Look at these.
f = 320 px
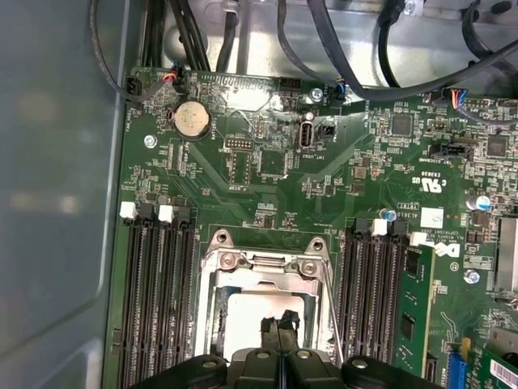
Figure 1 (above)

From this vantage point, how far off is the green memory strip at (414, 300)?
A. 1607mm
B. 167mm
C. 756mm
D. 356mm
B
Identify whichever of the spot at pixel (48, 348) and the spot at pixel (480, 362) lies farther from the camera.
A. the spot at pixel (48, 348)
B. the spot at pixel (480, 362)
B
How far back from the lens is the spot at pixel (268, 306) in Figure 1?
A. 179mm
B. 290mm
A
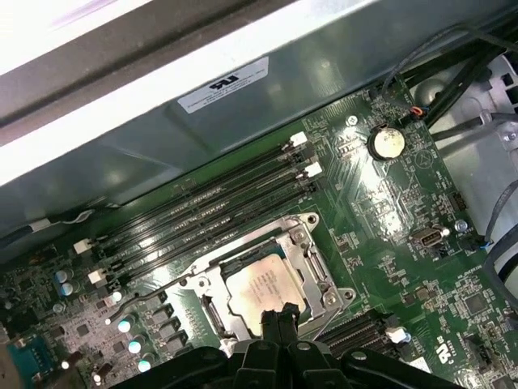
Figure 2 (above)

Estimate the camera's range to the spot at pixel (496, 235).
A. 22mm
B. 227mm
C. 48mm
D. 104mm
B
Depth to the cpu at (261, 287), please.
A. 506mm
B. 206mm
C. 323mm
B
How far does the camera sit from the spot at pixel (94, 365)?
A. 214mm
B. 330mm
A
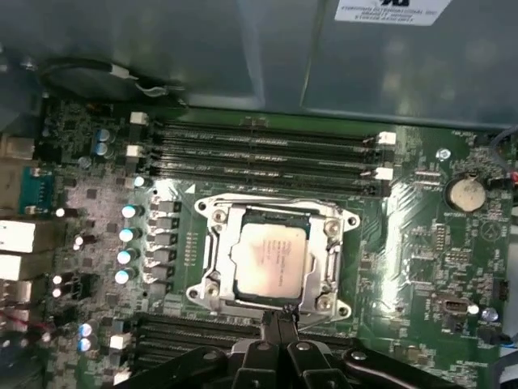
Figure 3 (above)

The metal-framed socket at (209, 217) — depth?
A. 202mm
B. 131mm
A
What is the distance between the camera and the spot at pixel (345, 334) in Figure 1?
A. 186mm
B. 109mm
A
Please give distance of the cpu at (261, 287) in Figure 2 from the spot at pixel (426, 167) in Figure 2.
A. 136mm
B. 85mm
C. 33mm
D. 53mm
A
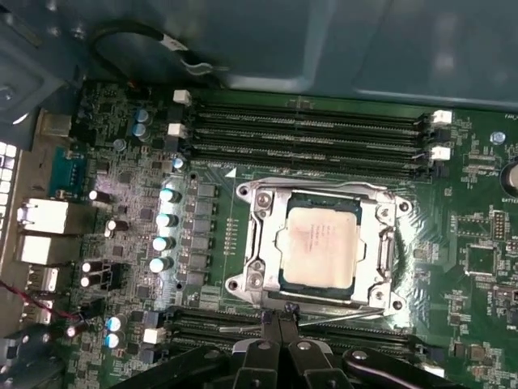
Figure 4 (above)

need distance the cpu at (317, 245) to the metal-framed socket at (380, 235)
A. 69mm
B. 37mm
B
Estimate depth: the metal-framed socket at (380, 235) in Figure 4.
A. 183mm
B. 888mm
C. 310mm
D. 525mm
A
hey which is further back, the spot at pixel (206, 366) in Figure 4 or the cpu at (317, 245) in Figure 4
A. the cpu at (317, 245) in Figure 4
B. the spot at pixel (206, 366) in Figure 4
A
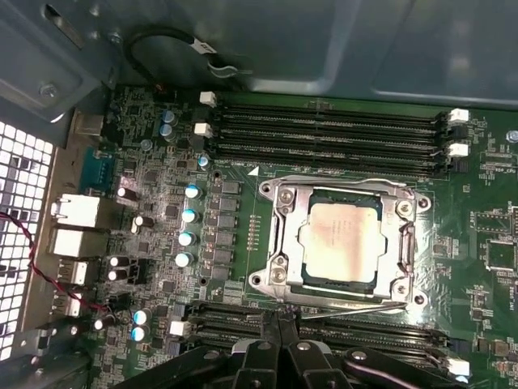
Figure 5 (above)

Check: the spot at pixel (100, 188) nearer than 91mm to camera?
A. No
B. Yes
A
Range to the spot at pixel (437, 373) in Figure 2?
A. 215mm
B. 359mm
A
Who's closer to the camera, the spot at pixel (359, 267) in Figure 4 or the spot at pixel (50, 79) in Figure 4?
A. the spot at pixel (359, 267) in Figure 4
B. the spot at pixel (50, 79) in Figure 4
B
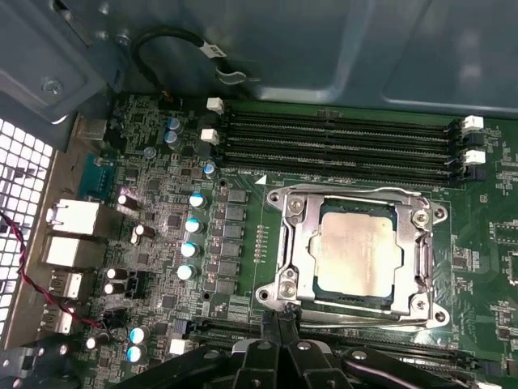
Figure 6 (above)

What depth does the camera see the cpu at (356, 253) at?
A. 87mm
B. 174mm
B
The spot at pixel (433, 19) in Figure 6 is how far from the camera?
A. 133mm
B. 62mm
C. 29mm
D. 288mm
A
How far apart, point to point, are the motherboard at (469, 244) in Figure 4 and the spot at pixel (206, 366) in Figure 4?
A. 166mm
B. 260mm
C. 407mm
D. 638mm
A
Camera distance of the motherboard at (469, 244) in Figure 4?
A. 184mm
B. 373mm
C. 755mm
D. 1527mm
A
